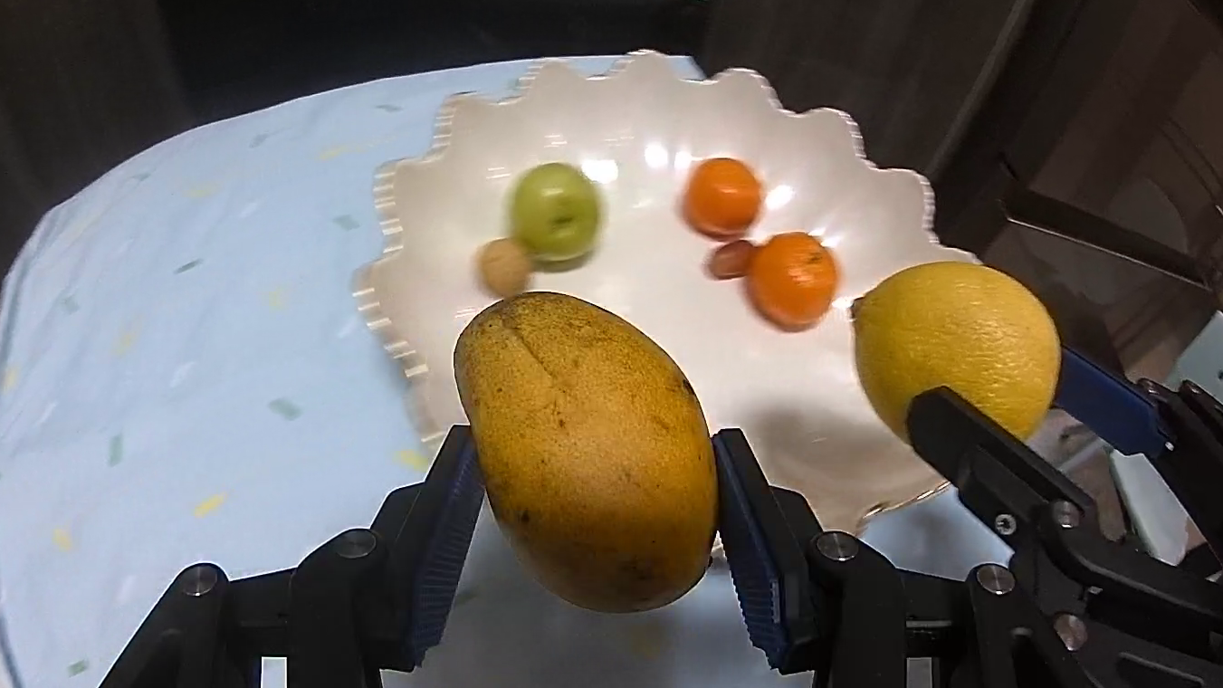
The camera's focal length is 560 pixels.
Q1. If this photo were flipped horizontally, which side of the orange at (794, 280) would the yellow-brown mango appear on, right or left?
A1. right

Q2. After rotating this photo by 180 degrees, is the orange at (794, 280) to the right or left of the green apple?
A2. left

